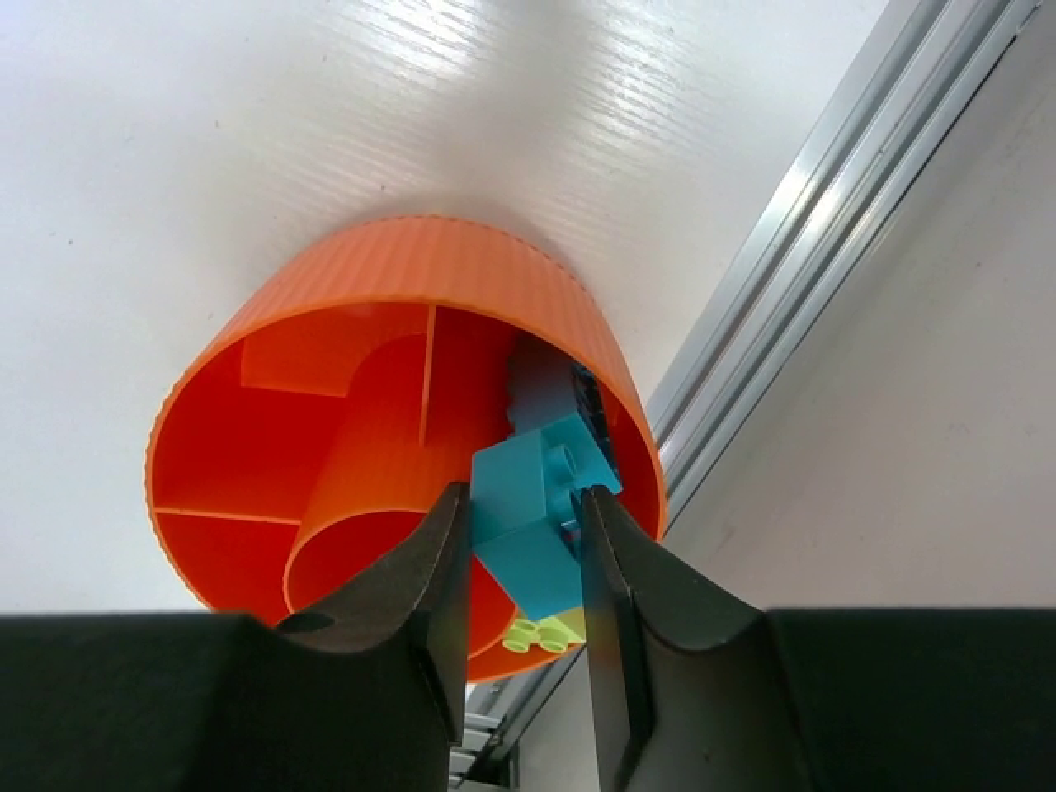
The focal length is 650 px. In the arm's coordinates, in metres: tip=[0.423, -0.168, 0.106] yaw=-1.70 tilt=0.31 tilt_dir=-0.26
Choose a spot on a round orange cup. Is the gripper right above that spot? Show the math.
Round orange cup: at (347, 396)
Going straight down, the gripper lands at: (527, 498)
Offset right in the picture ≈ -0.063 m
Offset up in the picture ≈ -0.026 m (measured in the arm's xy plane; from this camera angle, the point appears above the landing spot)
Picture right, in the arm's axes = (cos(yaw), sin(yaw)) = (cos(-1.70), sin(-1.70)) = (-0.129, -0.992)
Picture up, in the arm's axes = (-sin(yaw), cos(yaw)) = (0.992, -0.129)
Move = offset right × picture right + offset up × picture up = -0.063 × (-0.129, -0.992) + (-0.026) × (0.992, -0.129) = (-0.018, 0.066) m
Goal = tip + move = (0.423, -0.168) + (-0.018, 0.066) = (0.405, -0.102) m
Distance to move = √((-0.018)² + 0.066²) = 0.068 m
Lined up (within 0.02 m)? 0.068 ≥ 0.02, so no
